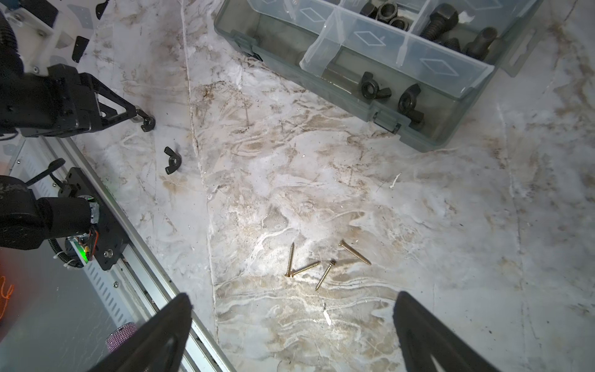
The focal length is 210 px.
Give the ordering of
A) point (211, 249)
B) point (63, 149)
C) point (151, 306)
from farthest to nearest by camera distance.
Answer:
1. point (63, 149)
2. point (151, 306)
3. point (211, 249)

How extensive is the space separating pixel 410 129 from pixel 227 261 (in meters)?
0.268

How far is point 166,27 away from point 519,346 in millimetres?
606

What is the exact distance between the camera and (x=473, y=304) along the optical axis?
0.204 metres

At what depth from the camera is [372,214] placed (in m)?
0.238

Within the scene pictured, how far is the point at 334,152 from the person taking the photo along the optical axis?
25.7 centimetres

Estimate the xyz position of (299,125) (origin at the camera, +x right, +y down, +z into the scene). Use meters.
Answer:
(0.008, -0.072, 0.273)

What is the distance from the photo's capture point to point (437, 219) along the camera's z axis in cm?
21.8

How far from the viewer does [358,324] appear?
0.772ft

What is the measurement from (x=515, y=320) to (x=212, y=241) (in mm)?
344

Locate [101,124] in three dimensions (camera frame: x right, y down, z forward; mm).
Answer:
(-248, -72, 270)

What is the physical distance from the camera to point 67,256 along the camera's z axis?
1.318ft

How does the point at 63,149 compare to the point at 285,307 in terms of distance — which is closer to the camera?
the point at 285,307

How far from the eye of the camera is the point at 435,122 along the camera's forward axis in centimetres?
22.3

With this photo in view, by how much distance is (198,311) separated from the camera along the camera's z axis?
0.303 meters

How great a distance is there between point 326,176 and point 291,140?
65 millimetres

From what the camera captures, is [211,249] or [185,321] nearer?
[185,321]

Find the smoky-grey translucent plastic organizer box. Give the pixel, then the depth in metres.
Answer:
[321,93], 0.241 metres
